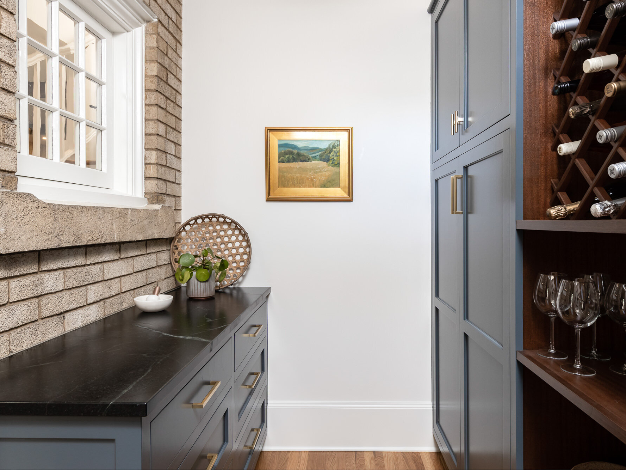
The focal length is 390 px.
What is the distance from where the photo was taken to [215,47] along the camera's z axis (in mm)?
2282

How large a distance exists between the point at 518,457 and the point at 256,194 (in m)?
1.71

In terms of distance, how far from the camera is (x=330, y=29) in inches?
88.2

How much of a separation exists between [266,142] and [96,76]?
2.82 feet

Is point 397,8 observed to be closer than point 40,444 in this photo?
No

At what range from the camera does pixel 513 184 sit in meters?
1.16

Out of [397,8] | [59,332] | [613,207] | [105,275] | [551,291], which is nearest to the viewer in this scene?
[613,207]

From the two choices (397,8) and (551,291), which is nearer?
(551,291)

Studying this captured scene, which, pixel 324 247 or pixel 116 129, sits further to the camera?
pixel 324 247

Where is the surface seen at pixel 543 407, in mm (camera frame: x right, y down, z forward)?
(686, 512, 1152)

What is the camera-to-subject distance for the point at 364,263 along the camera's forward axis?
2.26m

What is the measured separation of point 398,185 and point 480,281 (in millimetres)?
910

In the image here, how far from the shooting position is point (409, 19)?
222cm

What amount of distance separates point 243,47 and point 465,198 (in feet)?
5.01

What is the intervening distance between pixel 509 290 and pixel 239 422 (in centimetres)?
116

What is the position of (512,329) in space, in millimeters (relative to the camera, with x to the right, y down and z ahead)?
(597, 283, 1163)

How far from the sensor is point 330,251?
2268 millimetres

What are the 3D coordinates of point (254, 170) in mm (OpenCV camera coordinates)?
(-337, -371, 2278)

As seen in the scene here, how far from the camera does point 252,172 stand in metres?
2.28

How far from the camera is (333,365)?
2.27 m

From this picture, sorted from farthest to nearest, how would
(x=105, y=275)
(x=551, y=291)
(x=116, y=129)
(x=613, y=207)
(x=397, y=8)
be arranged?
(x=397, y=8) > (x=116, y=129) > (x=105, y=275) > (x=551, y=291) > (x=613, y=207)

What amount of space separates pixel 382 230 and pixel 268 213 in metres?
0.66

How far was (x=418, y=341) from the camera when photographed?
2.26 meters
